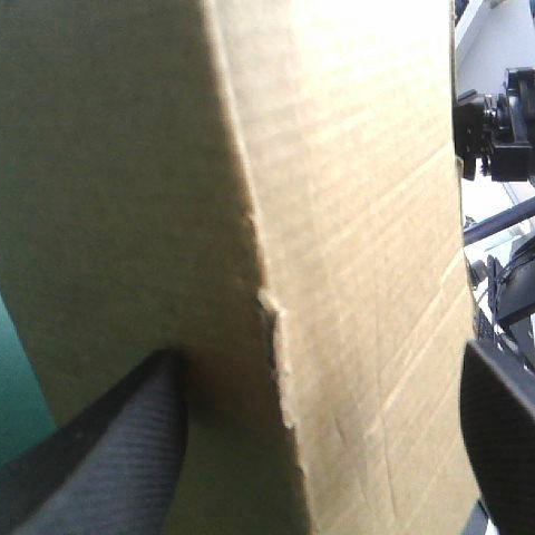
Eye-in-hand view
How much should the end effector move right or left, up or down, and forward or back to get to the box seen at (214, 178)?
A) 0.020 meters to the left, 0.048 meters up, 0.007 meters back
B) 0.020 meters to the left, 0.048 meters down, 0.007 meters back
A
